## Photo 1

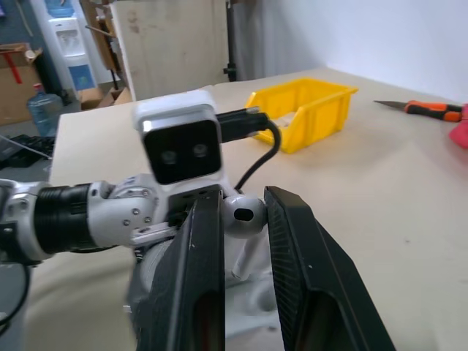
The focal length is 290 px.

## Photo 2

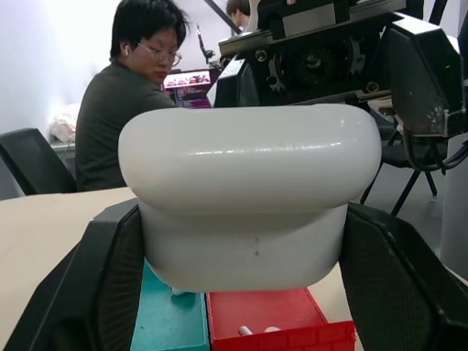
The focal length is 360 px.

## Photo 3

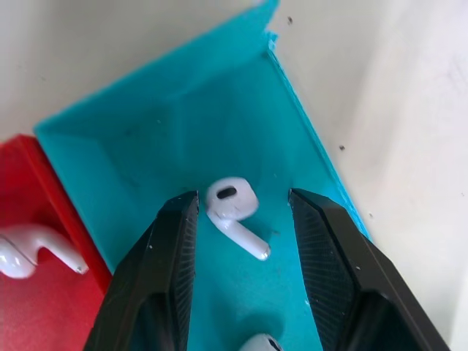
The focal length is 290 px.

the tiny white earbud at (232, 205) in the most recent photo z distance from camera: 3.8 inches.
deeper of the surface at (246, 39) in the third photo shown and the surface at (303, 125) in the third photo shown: The surface at (303, 125) in the third photo shown.
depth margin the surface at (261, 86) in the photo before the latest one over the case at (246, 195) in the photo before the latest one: 3.5 inches.
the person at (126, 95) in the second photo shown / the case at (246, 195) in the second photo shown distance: 36.8 inches.
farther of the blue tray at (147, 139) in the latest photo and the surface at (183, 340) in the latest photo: The blue tray at (147, 139) in the latest photo.
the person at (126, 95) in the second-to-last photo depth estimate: 36.9 inches.
